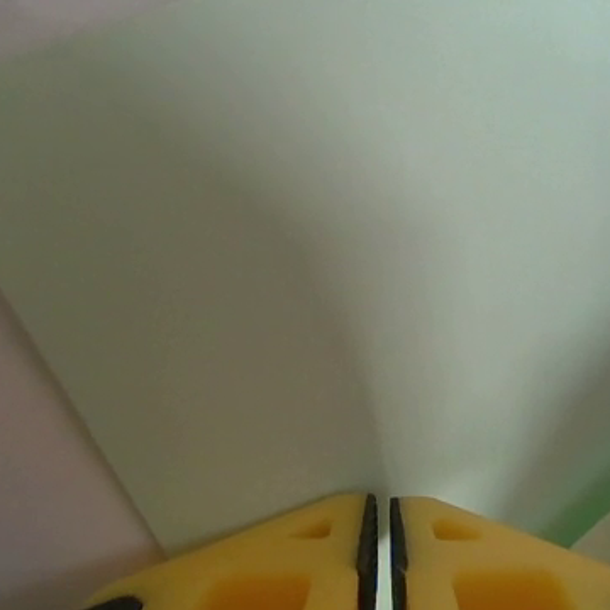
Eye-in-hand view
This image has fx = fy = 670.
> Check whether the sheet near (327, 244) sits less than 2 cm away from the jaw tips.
no
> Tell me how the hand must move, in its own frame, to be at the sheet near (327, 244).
left by 0.7 cm, up by 4.0 cm, forward by 0.6 cm
